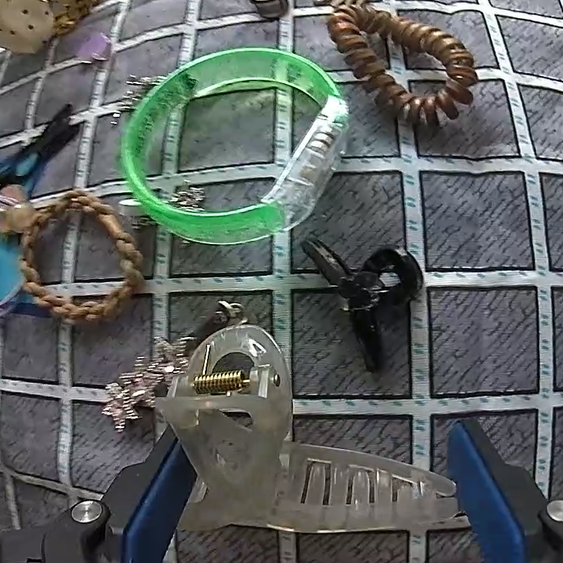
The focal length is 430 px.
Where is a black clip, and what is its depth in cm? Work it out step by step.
Pixel: (363, 291)
Edge pixels: (343, 304), (417, 264)
Size in the image = √((417 - 343)² + (304 - 264)²) = 84 px
Physical size ≈ 2.4 cm
Distance from the camera = focal length × physical size / size in the image = 430 × 2.4 / 84 = 12.3 cm
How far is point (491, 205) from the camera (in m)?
0.132
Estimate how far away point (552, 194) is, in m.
0.130
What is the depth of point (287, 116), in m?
0.143
